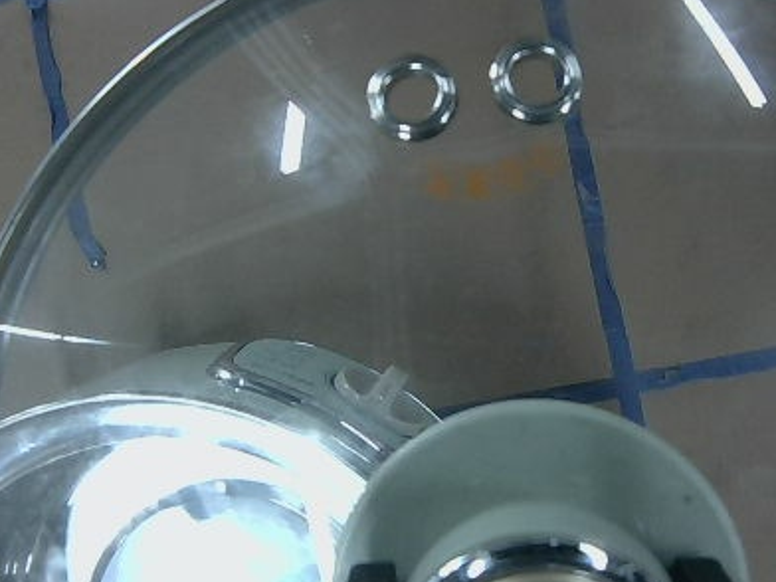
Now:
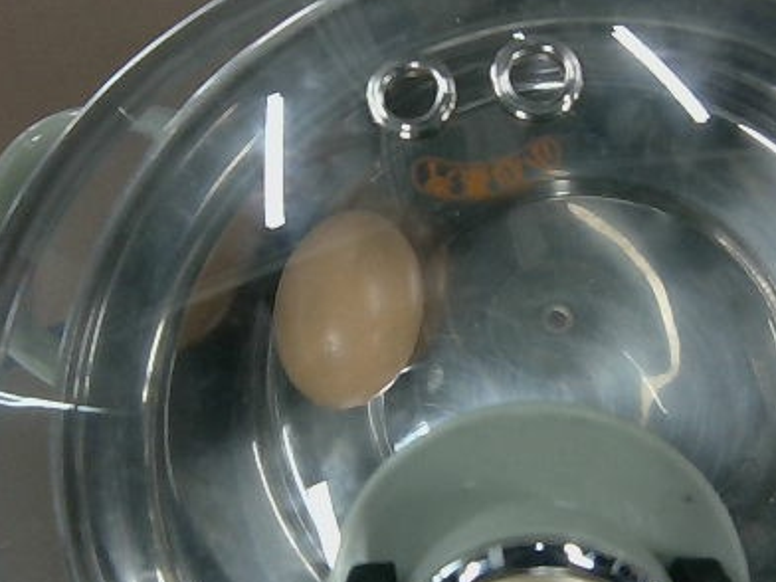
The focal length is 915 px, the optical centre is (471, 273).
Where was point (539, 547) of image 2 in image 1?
moved
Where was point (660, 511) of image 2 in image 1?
moved
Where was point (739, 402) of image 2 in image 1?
out of view
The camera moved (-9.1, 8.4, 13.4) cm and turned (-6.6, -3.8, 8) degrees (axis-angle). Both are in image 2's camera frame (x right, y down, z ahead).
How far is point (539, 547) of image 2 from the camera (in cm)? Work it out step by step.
Same point in image 1: it moved, so can't triangulate
Depth: about 13.5 cm
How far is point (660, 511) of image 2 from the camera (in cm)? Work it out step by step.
Same point in image 1: it moved, so can't triangulate
Depth: about 15.5 cm
